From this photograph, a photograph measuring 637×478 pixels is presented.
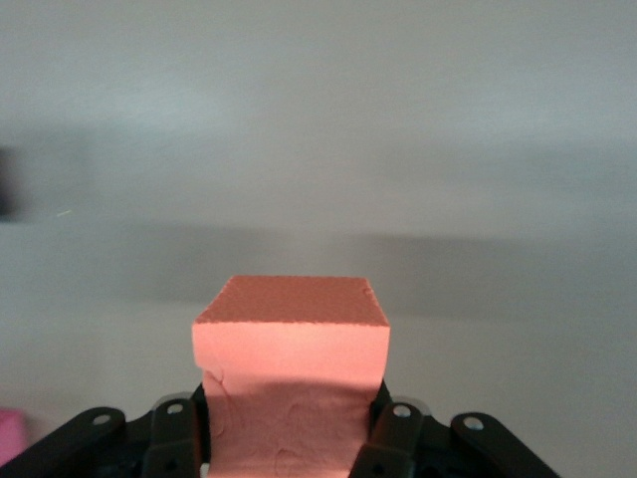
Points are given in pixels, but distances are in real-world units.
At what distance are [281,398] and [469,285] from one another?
0.218m

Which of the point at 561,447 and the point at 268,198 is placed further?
the point at 561,447

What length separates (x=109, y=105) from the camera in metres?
0.282

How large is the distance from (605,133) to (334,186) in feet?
0.628

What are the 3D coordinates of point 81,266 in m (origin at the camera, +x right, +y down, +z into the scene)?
(-0.201, 0.019, 0.319)

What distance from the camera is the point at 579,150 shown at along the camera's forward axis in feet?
0.882

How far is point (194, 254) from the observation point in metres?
0.309

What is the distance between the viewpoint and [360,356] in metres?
0.122

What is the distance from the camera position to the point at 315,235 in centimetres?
29.8

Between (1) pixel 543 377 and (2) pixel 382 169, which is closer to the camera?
(2) pixel 382 169

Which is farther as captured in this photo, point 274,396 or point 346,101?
point 346,101

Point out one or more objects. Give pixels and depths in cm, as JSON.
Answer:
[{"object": "orange block", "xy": [291, 344], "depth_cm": 12.0}]

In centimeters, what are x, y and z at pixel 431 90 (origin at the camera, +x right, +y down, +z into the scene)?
(7.6, -10.6, 26.5)

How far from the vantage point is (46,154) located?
29.6cm

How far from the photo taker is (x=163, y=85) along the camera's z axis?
0.276 metres

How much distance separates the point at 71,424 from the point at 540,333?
317 mm

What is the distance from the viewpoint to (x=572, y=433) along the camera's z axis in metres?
0.328

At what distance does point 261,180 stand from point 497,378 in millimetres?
251
